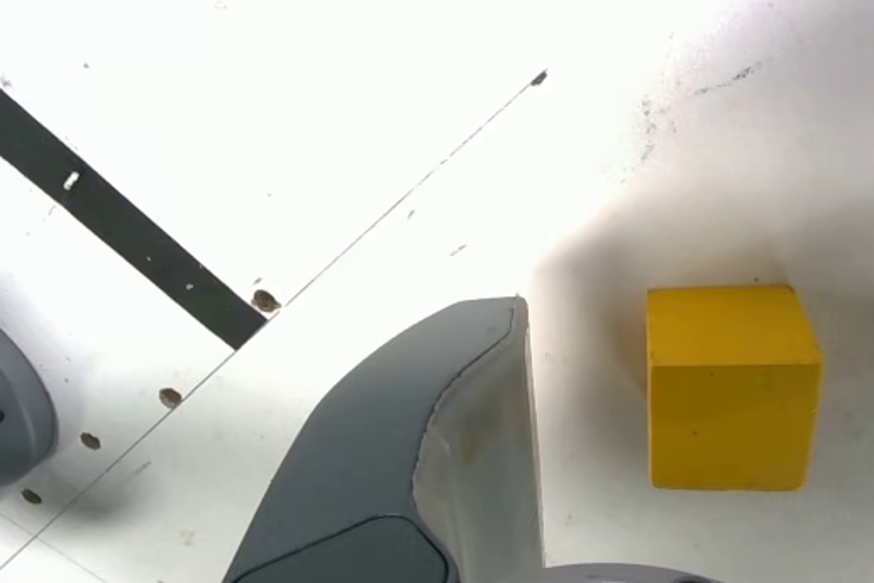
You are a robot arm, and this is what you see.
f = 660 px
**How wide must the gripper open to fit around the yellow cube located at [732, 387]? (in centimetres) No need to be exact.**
4

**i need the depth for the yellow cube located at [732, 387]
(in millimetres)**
157

